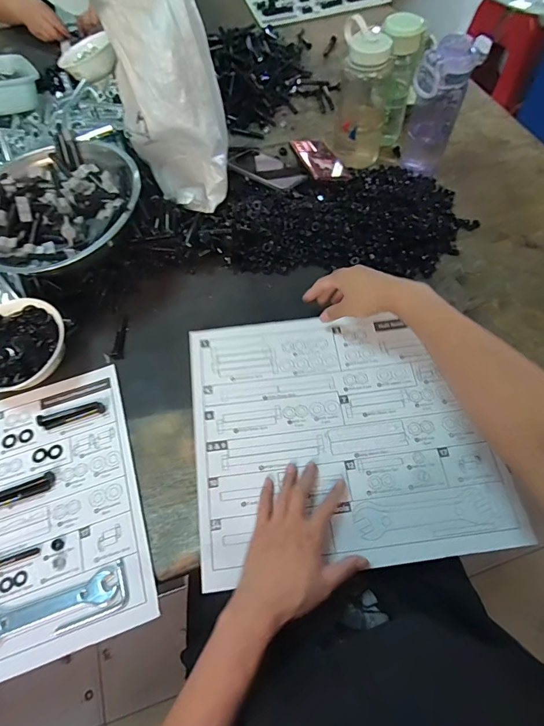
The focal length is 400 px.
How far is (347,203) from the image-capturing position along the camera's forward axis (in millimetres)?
668

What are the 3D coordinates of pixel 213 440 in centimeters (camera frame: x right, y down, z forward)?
(-7.6, 10.1, 51.7)

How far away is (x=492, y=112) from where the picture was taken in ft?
2.803

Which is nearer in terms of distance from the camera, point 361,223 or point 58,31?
point 361,223

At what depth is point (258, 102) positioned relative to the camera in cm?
88.7

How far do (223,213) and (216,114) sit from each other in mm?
151

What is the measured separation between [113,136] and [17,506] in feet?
2.347

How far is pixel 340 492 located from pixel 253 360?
213 mm

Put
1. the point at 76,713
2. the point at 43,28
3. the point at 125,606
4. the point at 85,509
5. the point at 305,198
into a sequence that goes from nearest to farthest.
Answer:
the point at 125,606 → the point at 85,509 → the point at 305,198 → the point at 76,713 → the point at 43,28

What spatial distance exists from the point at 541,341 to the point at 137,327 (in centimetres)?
60.9

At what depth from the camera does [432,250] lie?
66.2 centimetres

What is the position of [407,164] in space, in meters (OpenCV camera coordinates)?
(0.259, -0.380, 0.761)

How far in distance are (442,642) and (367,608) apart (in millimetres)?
124

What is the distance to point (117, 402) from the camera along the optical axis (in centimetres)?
56.1

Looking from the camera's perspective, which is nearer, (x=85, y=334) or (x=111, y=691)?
(x=85, y=334)

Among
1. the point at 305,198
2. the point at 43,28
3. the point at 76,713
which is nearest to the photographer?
the point at 305,198

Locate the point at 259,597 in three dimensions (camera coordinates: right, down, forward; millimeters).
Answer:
(-12, 221, 375)

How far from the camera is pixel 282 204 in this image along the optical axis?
680mm

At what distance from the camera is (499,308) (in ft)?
2.019

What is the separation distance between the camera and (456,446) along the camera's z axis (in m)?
0.502

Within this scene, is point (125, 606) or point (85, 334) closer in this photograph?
point (125, 606)

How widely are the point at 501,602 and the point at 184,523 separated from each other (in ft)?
3.196

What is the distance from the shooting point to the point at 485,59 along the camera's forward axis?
6.344 feet
